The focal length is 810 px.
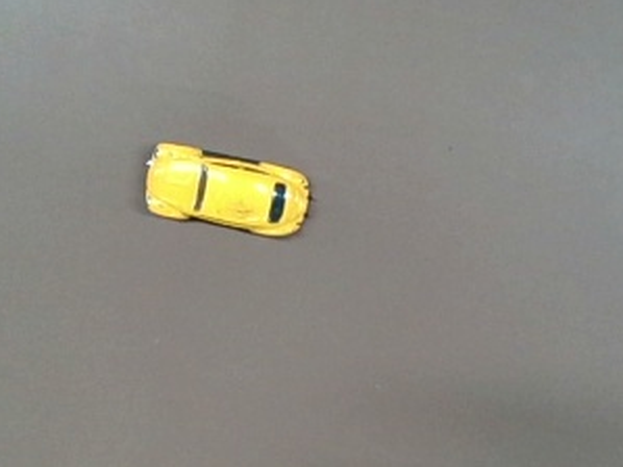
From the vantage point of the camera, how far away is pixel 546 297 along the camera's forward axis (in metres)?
0.56

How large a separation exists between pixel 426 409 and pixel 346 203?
157 millimetres

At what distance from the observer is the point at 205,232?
550 millimetres

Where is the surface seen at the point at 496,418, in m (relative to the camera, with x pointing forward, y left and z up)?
(0.570, -0.132, -0.132)

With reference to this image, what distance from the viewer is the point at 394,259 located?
55.7 centimetres

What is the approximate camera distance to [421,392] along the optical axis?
1.858 ft

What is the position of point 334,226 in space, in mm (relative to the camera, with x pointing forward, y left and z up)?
(554, -15, 4)

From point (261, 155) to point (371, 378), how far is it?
173mm

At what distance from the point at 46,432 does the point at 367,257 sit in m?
0.26

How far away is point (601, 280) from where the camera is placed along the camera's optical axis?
0.56m

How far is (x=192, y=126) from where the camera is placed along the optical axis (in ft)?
1.78

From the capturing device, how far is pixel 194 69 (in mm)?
540

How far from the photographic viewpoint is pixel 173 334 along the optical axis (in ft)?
1.82

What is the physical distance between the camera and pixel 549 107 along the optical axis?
552 mm

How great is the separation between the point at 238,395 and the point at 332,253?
0.12 m

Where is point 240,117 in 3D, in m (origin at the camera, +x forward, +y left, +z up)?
(0.544, 0.048, 0.076)

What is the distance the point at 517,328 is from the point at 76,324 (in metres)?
0.31

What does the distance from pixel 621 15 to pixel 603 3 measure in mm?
15
